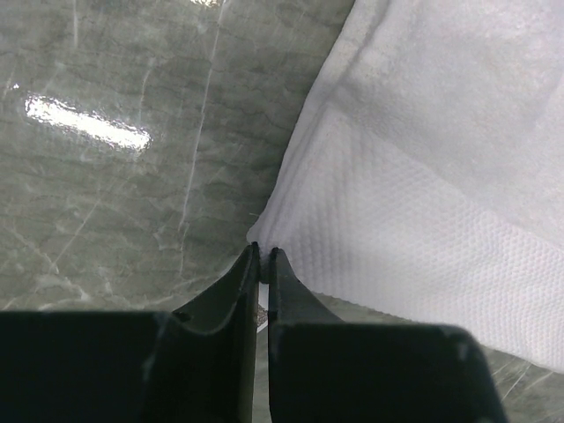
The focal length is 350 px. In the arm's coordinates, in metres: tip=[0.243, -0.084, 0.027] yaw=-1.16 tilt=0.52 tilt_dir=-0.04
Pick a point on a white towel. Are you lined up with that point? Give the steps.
White towel: pixel (416, 206)
Going straight down, the gripper lands at: (259, 237)
Offset right in the image ≈ 0.077 m
Offset up in the image ≈ 0.012 m
Image right, in the arm's axes = (cos(yaw), sin(yaw)) = (cos(-1.16), sin(-1.16)) = (0.399, -0.917)
Image up, in the arm's axes = (-sin(yaw), cos(yaw)) = (0.917, 0.399)
Move = offset right × image right + offset up × image up = 0.077 × (0.399, -0.917) + 0.012 × (0.917, 0.399) = (0.042, -0.066) m
Goal = tip + move = (0.243, -0.084) + (0.042, -0.066) = (0.285, -0.150) m
Length of the move = √(0.042² + (-0.066)²) = 0.078 m
Lined up (within 0.02 m)? 0.078 ≥ 0.02, so no
